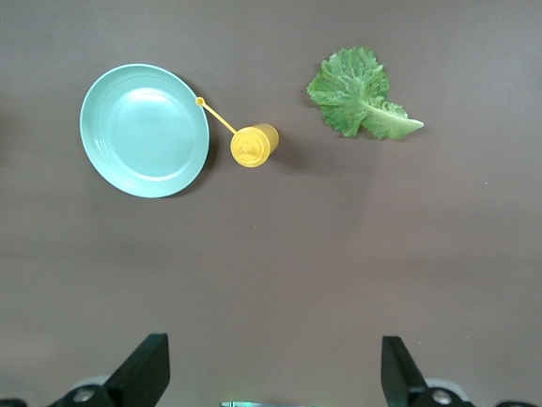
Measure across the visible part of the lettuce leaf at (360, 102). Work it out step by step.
True size ~ 14.5 cm
Endpoints: (329, 57), (385, 138)
Apparent size = sqrt((385 - 329)**2 + (138 - 57)**2) = 98 px
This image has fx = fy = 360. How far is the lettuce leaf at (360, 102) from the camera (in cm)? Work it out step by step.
Depth = focal length * true size / apparent size = 360 * 14.5 / 98 = 53.3 cm
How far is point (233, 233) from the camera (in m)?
0.611
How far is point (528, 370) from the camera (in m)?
0.659
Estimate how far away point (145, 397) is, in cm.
12.7
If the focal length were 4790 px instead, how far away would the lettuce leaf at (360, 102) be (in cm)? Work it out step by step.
Depth = focal length * true size / apparent size = 4790 * 14.5 / 98 = 708.7 cm
